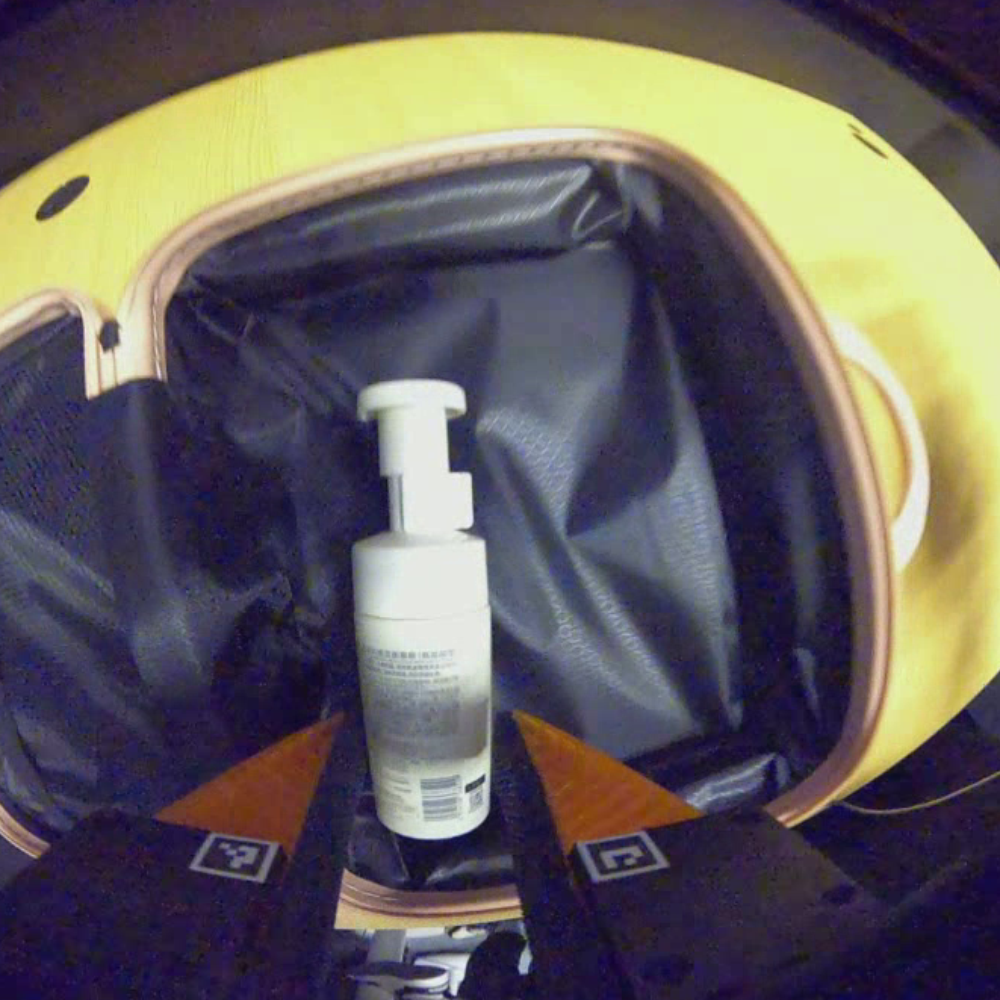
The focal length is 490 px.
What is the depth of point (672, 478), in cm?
18.2
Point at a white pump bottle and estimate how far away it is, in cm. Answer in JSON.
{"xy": [422, 625], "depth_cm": 12.0}
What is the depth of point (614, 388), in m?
0.181
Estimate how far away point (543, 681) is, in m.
0.185
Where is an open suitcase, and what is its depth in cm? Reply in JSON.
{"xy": [822, 413], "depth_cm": 12.8}
